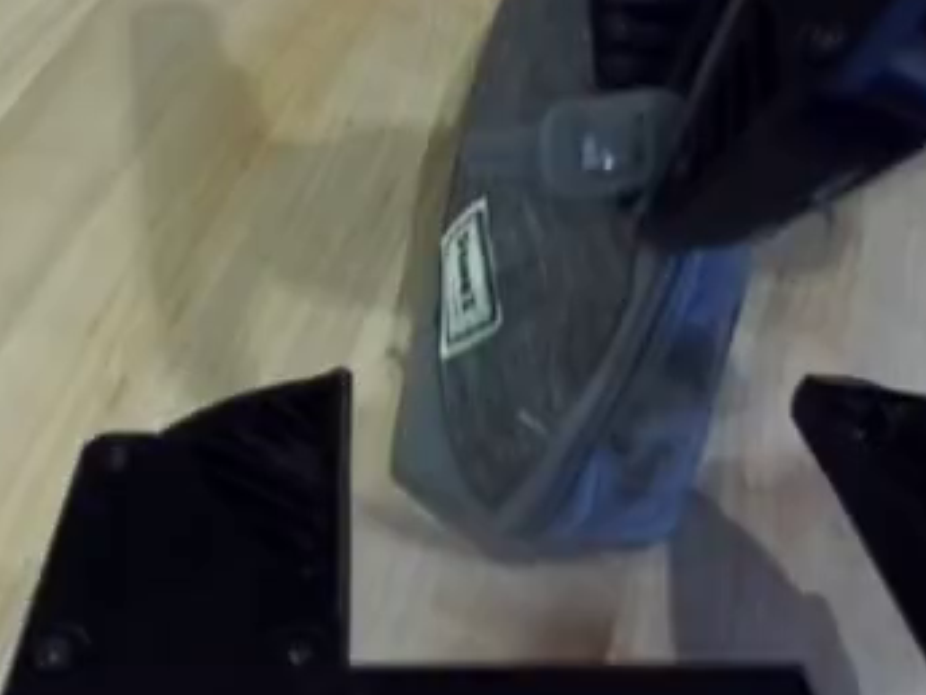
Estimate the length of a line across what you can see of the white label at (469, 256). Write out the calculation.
Real size ≈ 3.5 cm
Edges: (469, 206), (469, 348)
Size in pixels = 348 − 206 = 142 px
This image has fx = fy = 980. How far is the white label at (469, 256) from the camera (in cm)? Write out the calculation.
Depth = focal length × real size / size in pixels = 980 × 3.5 / 142 = 24.2 cm
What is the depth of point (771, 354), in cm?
29.6
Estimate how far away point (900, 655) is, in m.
0.25
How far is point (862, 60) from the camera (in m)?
0.12
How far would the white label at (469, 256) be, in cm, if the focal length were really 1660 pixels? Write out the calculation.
Depth = focal length × real size / size in pixels = 1660 × 3.5 / 142 = 40.9 cm
